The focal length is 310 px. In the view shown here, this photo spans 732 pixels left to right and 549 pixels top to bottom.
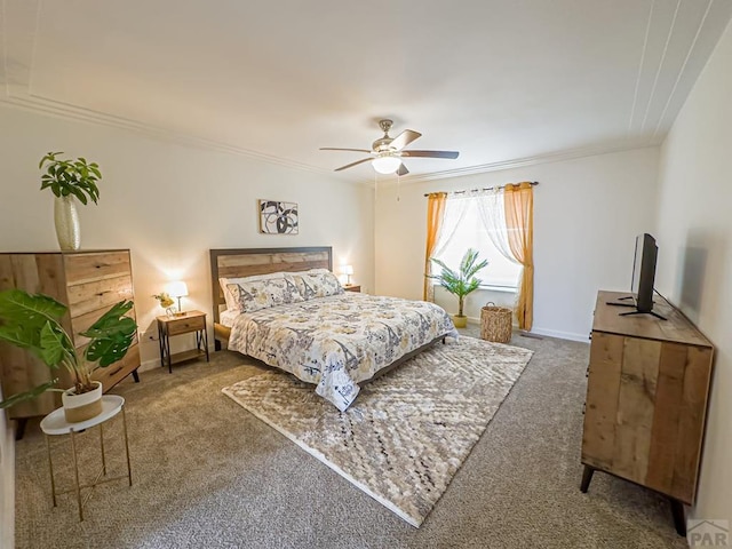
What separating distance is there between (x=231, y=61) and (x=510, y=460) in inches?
123

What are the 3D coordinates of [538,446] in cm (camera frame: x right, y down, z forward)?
(116, 116, 207)

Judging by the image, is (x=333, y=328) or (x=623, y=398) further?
(x=333, y=328)

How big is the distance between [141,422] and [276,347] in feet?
3.68

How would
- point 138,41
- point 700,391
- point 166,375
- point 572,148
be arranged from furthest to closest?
point 572,148 → point 166,375 → point 138,41 → point 700,391

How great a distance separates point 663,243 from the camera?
9.63ft

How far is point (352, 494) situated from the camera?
1.68 m

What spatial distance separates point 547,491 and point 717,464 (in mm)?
756

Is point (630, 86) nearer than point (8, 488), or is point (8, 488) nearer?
point (8, 488)

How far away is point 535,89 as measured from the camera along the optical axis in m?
2.36

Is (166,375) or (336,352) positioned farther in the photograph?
(166,375)

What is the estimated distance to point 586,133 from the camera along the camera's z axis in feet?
10.8

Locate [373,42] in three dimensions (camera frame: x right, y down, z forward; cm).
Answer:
(4, -137, 180)

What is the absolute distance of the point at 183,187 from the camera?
3.53m

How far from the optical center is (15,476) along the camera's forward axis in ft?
5.93

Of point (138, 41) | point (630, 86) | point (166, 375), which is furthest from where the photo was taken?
point (166, 375)

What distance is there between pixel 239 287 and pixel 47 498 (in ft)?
7.39

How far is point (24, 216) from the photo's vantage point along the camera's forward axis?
8.43 ft

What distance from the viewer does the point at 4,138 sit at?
2.47 meters

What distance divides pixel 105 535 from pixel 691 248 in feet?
12.0

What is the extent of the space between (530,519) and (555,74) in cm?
275

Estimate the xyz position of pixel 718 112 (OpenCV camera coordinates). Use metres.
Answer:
(1.91, -0.88, 1.66)

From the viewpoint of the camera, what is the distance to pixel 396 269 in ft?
19.6
